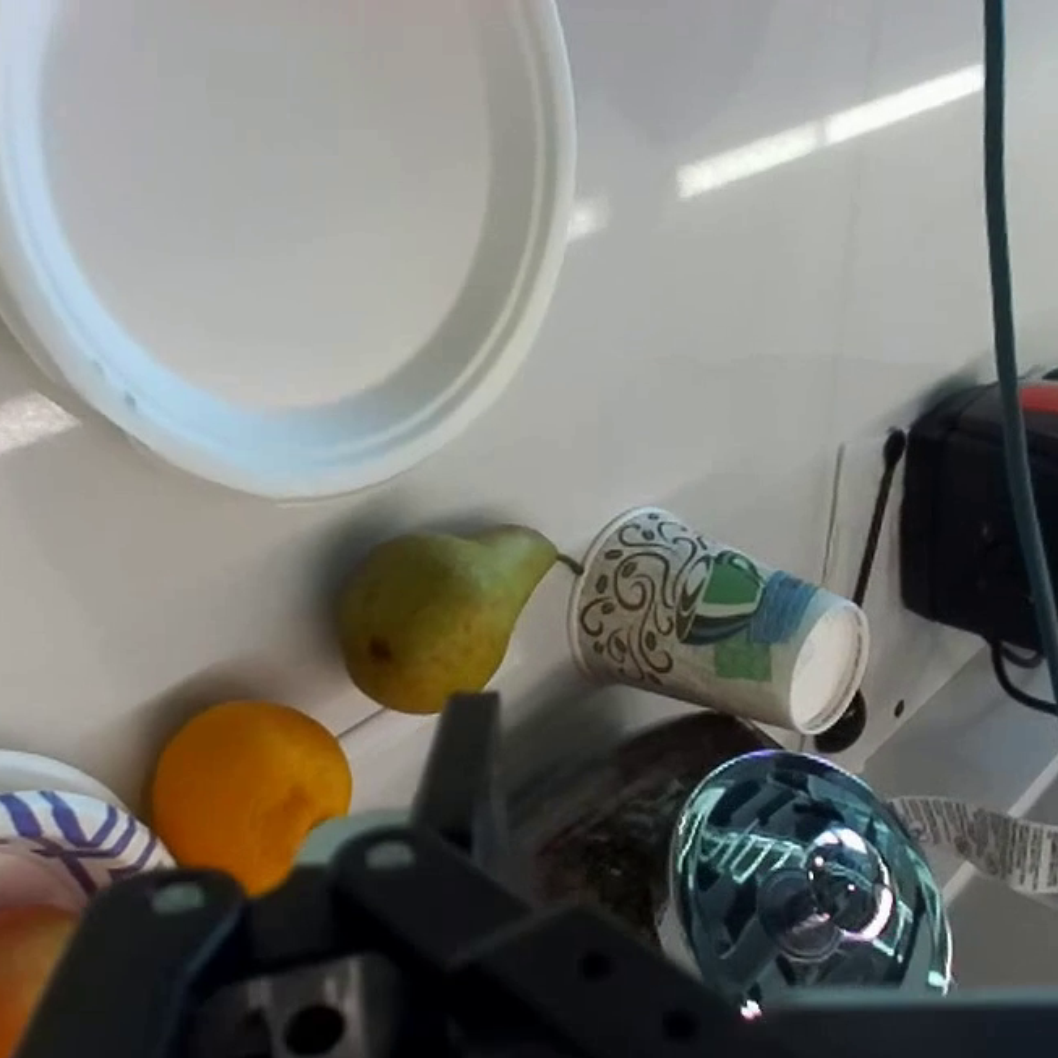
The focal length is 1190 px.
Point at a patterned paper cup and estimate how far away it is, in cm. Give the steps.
Position in the image: (708, 629)
Edge pixels: (579, 581), (866, 657)
Apparent size = sqrt((866 - 579)**2 + (657 - 581)**2) = 297 px
True size ~ 13.3 cm
Distance = focal length * true size / apparent size = 1190 * 13.3 / 297 = 53.3 cm
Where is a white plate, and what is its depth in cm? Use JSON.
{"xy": [263, 175], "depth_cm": 37.8}
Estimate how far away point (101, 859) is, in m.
0.369
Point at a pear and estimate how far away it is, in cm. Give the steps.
Position in the image: (436, 593)
Edge pixels: (379, 703), (469, 536)
Apparent size = sqrt((469 - 379)**2 + (703 - 536)**2) = 190 px
True size ~ 7.0 cm
Distance = focal length * true size / apparent size = 1190 * 7.0 / 190 = 43.8 cm
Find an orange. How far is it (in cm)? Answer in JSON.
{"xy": [248, 780], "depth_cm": 38.6}
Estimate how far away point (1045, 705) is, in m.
0.828
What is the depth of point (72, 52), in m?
0.328
